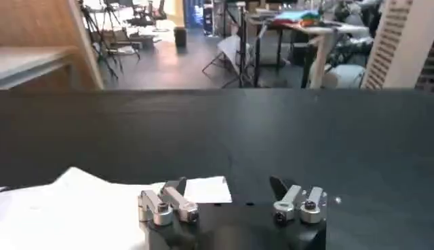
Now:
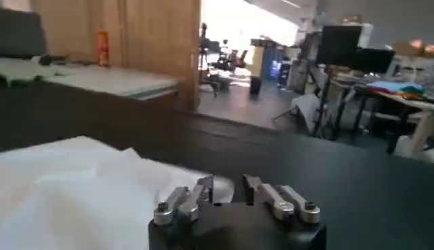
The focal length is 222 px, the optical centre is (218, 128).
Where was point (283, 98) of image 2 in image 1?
[211, 45]
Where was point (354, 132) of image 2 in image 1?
[278, 65]
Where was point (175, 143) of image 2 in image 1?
[28, 134]
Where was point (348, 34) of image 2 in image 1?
out of view
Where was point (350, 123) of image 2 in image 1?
[273, 57]
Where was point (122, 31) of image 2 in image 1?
out of view
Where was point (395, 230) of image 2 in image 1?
[238, 167]
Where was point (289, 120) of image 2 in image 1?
[218, 67]
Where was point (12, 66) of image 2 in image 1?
out of view
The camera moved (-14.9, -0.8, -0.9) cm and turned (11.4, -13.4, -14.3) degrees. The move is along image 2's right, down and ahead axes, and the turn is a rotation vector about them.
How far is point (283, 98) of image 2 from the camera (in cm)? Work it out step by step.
In image 1: (211, 45)
Lens distortion: small
Corrected for the turn = (211, 45) rotated by (-11.4, 13.4, 14.3) degrees = (277, 98)
Disparity in x = 277 - 283 = -6 px, too small to triangulate
Estimated depth ~ 501.7 cm
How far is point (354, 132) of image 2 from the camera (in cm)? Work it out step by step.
In image 1: (278, 65)
Lens distortion: small
Corrected for the turn = (278, 65) rotated by (-11.4, 13.4, 14.3) degrees = (345, 131)
Disparity in x = 345 - 354 = -9 px, too small to triangulate
Estimated depth ~ 316.8 cm
